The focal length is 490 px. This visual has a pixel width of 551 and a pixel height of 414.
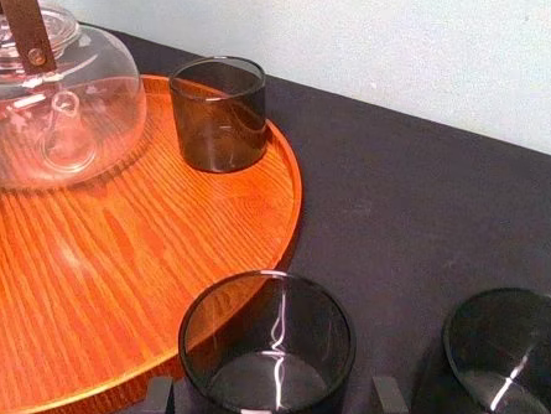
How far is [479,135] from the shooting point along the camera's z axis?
1.282 feet

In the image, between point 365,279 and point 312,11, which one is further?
point 312,11

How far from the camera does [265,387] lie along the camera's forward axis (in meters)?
0.220

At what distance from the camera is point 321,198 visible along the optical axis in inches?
13.02

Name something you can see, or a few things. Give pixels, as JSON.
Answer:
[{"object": "smoked-grey cylindrical glass tumbler", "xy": [265, 342]}]

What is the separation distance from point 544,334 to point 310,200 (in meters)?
0.168

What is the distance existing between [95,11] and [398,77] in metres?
0.389

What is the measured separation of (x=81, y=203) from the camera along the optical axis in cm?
32.3

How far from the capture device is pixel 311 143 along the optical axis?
38.5cm

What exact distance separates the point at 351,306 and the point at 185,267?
0.315 feet

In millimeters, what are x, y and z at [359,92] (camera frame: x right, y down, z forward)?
(75, -102, 449)

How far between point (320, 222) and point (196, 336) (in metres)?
0.138

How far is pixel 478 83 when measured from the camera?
0.386m

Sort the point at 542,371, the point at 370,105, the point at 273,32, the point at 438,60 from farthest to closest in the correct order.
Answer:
1. the point at 273,32
2. the point at 370,105
3. the point at 438,60
4. the point at 542,371

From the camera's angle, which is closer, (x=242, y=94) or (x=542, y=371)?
(x=542, y=371)

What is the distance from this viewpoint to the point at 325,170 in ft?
1.167

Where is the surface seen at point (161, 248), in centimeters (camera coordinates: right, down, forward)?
(-6.8, 2.5, 28.9)

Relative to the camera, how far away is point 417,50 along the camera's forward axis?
400 mm
